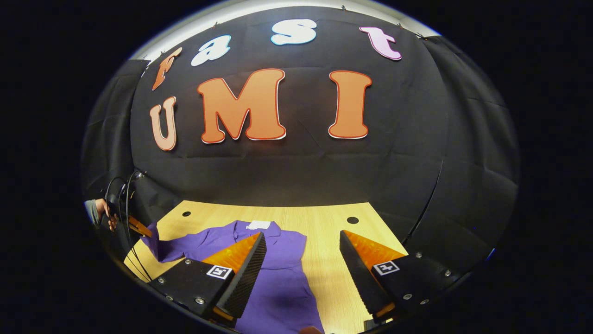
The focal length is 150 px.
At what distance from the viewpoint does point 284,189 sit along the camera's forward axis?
0.666 m

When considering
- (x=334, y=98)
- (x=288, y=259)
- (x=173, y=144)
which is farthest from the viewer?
(x=173, y=144)

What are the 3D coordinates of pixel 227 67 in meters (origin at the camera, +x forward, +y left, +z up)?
(0.380, 0.262, 0.446)

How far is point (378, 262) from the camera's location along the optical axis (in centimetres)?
7.5

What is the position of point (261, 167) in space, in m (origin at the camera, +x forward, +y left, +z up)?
(0.604, 0.143, 0.019)

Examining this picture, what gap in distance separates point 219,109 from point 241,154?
0.225 meters

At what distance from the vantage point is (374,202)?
71.2cm

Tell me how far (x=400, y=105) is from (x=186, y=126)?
0.918 meters

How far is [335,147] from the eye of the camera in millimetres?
557

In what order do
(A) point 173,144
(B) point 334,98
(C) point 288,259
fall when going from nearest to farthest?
(C) point 288,259 < (B) point 334,98 < (A) point 173,144

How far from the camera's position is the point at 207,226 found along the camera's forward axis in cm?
55.1

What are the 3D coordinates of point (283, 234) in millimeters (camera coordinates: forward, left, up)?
(526, 52, -269)

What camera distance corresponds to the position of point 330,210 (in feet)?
2.261

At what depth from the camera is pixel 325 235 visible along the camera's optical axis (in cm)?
51.6

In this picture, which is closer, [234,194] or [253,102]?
[253,102]

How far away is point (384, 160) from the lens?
583 millimetres

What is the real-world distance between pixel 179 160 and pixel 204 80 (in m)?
0.449

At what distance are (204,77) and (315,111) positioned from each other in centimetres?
48.0

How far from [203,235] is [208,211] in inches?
8.94

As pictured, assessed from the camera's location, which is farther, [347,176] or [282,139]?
[347,176]

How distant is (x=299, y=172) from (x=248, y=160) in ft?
0.710

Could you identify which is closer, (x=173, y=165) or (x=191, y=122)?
(x=191, y=122)

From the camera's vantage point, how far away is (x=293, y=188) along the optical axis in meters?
0.660
